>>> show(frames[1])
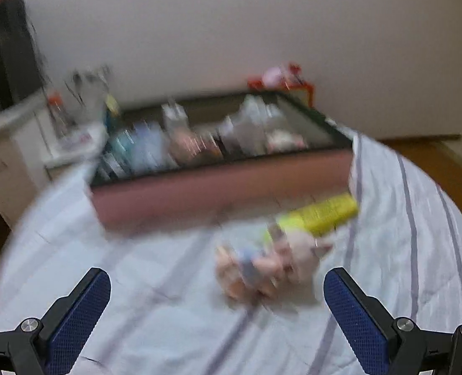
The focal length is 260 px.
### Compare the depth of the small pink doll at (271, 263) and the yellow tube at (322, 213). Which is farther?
yellow tube

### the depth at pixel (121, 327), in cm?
14.7

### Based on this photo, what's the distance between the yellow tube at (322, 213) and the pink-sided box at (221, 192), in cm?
9.5

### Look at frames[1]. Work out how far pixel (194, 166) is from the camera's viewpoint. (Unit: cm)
22.2

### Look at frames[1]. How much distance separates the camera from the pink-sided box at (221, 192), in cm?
24.3

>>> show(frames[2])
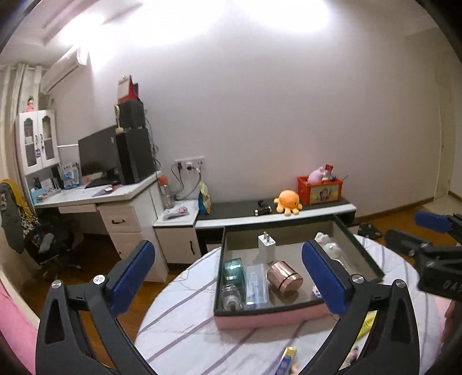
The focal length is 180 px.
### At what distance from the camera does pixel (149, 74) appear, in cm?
111.8

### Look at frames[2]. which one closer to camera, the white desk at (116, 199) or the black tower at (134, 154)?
white desk

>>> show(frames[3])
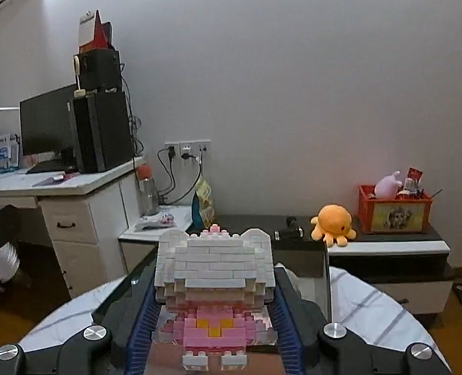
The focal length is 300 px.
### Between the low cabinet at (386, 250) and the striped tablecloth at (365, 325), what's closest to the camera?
striped tablecloth

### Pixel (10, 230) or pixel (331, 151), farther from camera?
pixel (331, 151)

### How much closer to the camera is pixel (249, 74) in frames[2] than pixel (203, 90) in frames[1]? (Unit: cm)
22.5

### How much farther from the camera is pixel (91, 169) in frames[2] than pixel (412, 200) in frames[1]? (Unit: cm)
98.3

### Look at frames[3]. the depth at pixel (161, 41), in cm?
136.2

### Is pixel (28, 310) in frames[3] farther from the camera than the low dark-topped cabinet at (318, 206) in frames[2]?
Yes

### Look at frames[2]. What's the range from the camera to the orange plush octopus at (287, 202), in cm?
111.1

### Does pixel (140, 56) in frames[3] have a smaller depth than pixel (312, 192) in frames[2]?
No

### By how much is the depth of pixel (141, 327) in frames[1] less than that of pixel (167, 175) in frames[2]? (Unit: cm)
122.5

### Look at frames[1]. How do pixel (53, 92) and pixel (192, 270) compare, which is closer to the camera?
pixel (192, 270)

